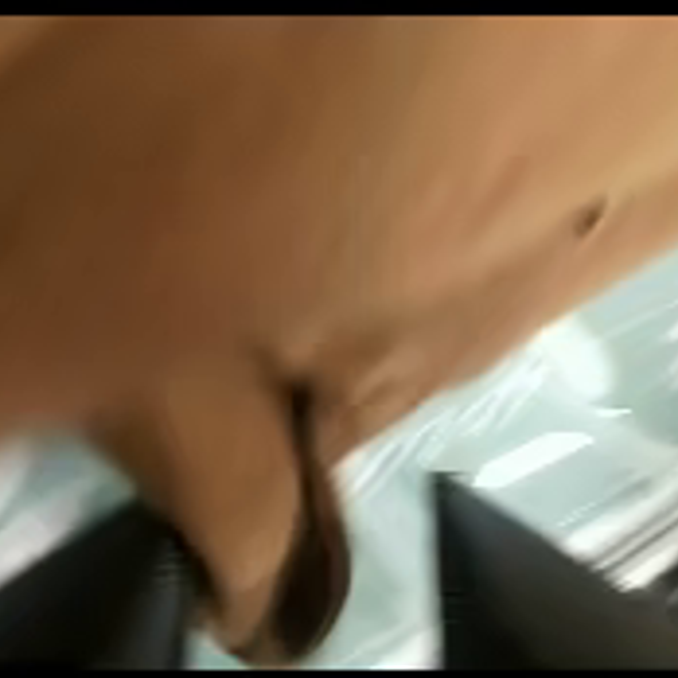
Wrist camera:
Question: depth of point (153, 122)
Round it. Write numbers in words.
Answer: twelve centimetres

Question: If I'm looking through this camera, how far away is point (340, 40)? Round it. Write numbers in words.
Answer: fourteen centimetres

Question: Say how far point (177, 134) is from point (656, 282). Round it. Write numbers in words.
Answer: eighteen centimetres

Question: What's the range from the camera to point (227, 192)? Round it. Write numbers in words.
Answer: fourteen centimetres

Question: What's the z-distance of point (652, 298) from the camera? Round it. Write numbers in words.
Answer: twenty-eight centimetres

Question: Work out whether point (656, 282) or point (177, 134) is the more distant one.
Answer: point (656, 282)

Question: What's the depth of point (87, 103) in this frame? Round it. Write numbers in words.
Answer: twelve centimetres

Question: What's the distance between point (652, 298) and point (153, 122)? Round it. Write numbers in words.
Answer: nineteen centimetres

